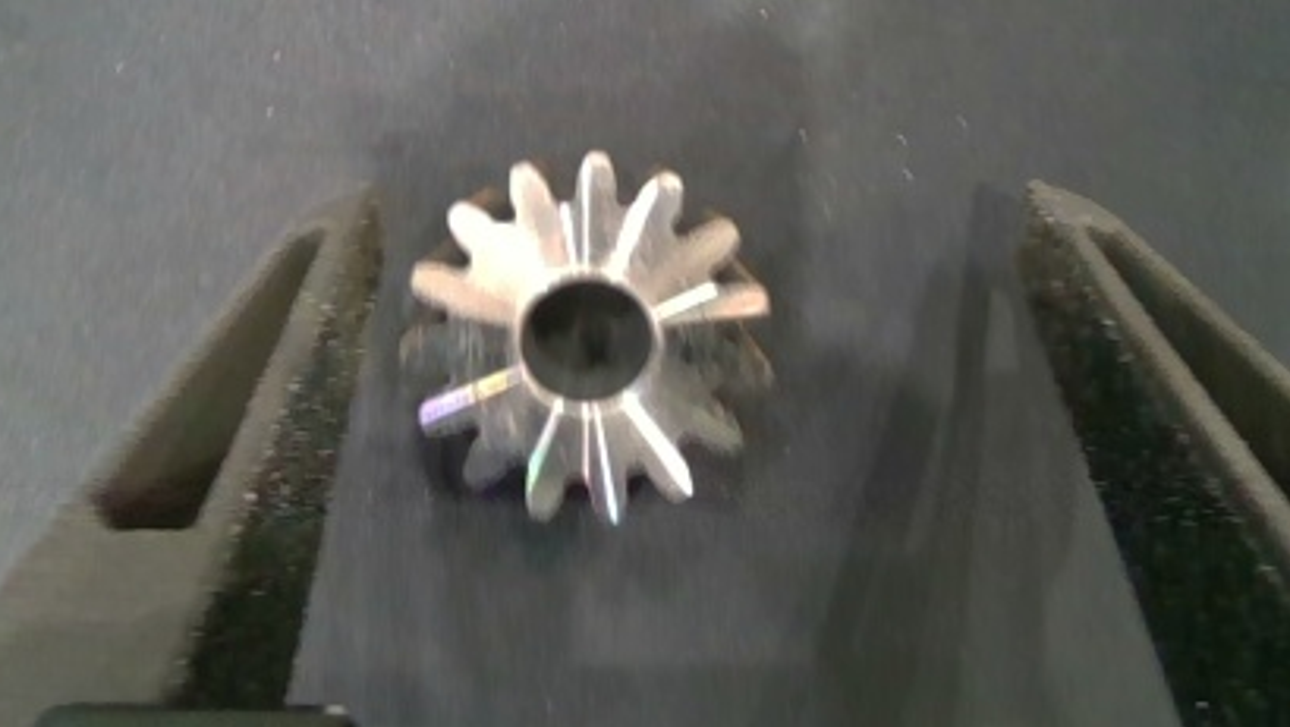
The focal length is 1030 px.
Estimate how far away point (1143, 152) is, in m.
0.14
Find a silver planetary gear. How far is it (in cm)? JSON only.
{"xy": [593, 281], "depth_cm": 11.7}
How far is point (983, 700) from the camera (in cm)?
15.0
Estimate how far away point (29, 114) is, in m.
0.14
